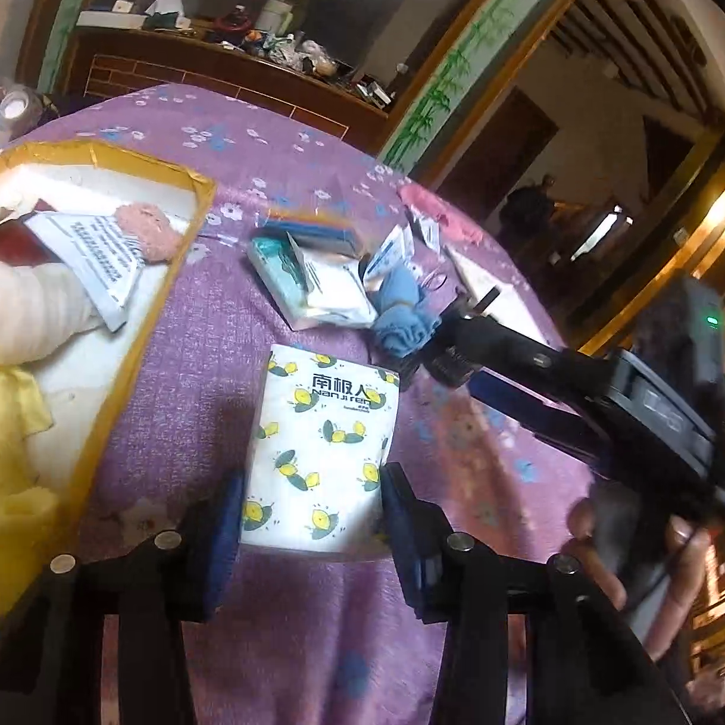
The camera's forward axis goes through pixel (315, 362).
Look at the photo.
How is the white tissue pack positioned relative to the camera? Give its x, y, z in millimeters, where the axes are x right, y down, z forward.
[4, 21, 114]
